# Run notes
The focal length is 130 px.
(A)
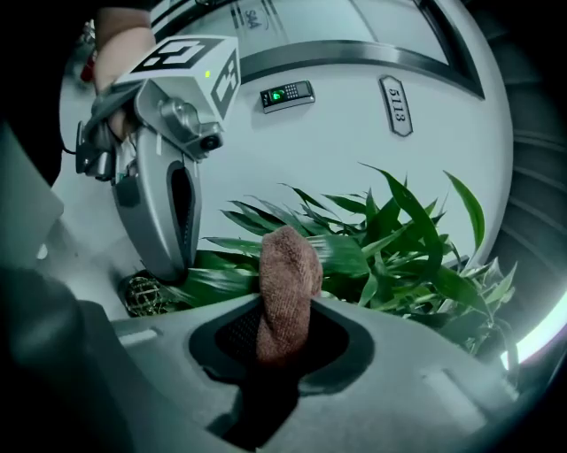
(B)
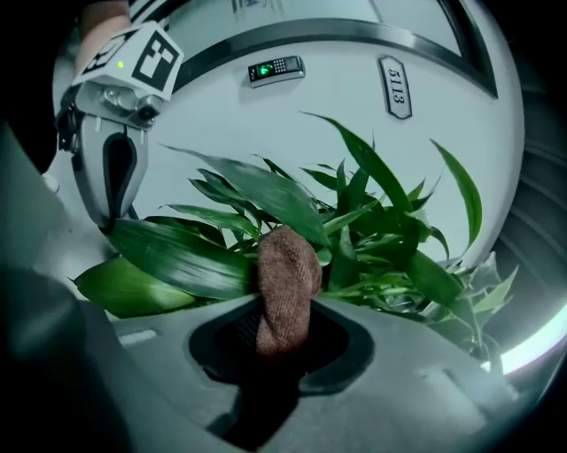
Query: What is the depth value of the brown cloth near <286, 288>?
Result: ~84 mm
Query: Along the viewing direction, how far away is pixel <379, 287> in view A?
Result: ~198 mm
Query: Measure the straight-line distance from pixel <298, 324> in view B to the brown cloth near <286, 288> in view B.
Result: ~28 mm
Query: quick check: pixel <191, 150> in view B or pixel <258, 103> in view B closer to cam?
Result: pixel <258, 103> in view B
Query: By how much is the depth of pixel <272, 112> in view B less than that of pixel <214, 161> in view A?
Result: 113 mm
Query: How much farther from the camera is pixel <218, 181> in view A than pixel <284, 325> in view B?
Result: 455 mm
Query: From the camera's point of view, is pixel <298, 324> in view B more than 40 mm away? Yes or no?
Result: yes
